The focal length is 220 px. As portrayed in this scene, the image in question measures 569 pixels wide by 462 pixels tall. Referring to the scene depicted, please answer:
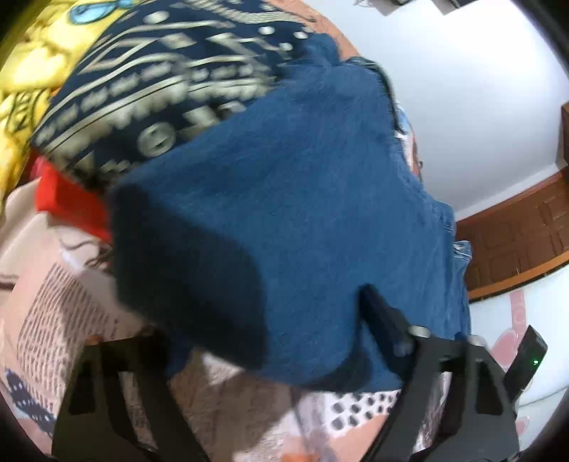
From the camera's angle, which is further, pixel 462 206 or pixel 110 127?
pixel 462 206

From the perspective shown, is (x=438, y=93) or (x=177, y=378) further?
(x=438, y=93)

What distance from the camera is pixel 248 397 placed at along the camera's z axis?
0.311 feet

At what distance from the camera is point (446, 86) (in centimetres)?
83.3

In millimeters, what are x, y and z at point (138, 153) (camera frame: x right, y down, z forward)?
(-52, -27, 61)

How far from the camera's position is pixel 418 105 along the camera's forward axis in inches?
40.32

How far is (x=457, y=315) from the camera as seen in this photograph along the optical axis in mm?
250

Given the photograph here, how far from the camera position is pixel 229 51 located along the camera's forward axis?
64 mm

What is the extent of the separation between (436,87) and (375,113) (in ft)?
4.59

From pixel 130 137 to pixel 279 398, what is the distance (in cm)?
14.6

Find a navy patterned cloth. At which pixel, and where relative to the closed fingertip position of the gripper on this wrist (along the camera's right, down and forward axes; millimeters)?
(160, 82), offset (-41, -83, -80)

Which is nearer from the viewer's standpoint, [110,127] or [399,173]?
[110,127]

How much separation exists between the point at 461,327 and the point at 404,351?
13.82 inches

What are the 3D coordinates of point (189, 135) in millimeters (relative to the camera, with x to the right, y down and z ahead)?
(-33, -32, 65)

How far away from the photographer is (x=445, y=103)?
0.94 m

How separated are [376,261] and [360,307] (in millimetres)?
28

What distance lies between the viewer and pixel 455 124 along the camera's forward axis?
102.4 cm

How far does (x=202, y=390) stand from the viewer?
87 mm
